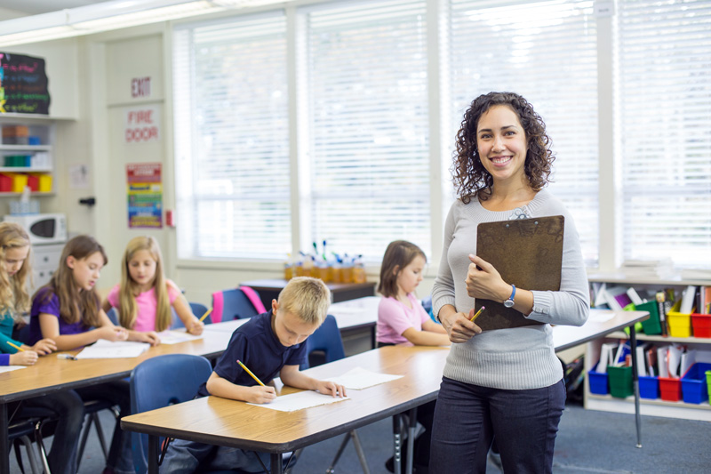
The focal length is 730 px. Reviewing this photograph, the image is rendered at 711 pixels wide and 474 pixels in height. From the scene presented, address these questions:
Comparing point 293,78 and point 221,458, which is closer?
point 221,458

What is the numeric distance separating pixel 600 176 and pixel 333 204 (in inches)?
80.7

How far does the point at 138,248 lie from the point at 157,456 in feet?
5.74

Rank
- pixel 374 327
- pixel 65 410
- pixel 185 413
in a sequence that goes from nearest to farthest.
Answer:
1. pixel 185 413
2. pixel 65 410
3. pixel 374 327

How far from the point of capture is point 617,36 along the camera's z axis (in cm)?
467

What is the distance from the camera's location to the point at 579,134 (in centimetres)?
483

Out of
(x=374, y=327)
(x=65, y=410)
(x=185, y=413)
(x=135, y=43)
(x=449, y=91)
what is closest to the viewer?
(x=185, y=413)

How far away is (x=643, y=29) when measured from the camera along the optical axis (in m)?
4.61

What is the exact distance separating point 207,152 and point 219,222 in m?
0.62

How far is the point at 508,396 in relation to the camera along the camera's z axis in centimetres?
170

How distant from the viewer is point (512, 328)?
1.73m

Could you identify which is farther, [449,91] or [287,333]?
[449,91]

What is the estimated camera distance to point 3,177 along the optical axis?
6473 mm

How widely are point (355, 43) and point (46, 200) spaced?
349 cm

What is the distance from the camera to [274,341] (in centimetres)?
235

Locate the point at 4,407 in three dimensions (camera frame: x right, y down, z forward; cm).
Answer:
(-118, 57, 244)

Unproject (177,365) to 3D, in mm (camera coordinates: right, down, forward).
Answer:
(-625, 449, 2547)

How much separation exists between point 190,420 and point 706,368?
349cm

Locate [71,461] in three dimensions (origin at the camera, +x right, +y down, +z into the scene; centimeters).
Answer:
(-115, 91, 294)

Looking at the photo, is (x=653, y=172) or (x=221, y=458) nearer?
(x=221, y=458)

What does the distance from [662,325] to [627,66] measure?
1.66 metres

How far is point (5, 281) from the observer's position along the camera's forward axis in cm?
318

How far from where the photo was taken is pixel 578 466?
348 cm
